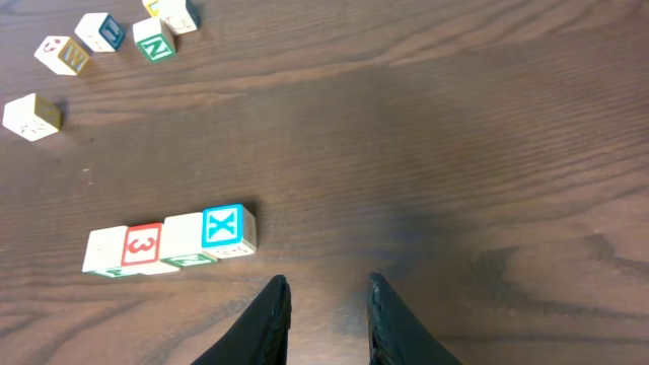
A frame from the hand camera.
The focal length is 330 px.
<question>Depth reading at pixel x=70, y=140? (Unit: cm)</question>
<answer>33.1 cm.</answer>
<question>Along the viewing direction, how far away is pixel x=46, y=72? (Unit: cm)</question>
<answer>38.5 cm.</answer>
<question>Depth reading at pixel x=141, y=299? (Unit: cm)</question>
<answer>24.8 cm.</answer>
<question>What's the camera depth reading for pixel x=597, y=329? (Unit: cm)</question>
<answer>19.6 cm.</answer>
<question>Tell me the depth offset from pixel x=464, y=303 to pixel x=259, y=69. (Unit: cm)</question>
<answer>11.8 cm.</answer>
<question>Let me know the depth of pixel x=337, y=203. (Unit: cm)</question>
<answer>25.7 cm.</answer>
